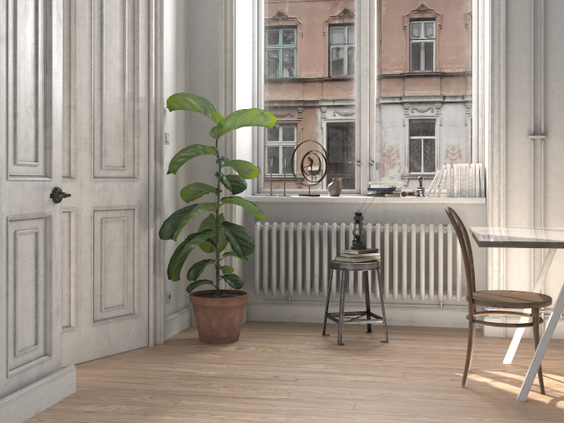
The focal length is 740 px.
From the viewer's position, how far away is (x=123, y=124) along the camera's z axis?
4.59 meters

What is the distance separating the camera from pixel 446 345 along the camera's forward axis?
187 inches

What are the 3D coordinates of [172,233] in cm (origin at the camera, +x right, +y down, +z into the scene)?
(-68, 14, 468)

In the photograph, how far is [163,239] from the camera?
4676 millimetres

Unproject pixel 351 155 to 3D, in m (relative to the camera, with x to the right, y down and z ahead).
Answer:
(0.54, -0.44, 5.70)

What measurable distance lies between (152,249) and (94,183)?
62 cm

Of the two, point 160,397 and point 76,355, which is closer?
point 160,397

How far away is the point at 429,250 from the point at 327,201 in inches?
32.4

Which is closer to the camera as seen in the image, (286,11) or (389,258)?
(389,258)

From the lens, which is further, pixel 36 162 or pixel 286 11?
pixel 286 11

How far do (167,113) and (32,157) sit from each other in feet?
5.44

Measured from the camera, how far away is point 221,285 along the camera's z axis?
17.7 ft

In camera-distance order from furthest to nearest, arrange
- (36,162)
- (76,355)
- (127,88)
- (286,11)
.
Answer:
(286,11) → (127,88) → (76,355) → (36,162)

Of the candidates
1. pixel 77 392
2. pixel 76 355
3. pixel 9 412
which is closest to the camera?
pixel 9 412

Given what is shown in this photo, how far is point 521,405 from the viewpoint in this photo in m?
3.47

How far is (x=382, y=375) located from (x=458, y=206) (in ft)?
5.74

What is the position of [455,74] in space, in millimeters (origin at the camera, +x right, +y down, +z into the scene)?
(1310, -1035, 5506)

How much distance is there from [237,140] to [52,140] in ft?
6.45

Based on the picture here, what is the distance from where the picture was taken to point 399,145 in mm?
5617

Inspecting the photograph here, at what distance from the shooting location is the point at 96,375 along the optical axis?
4.07 m

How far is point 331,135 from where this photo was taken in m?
5.72

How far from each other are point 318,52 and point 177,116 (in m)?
1.28

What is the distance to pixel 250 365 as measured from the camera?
4.29 meters
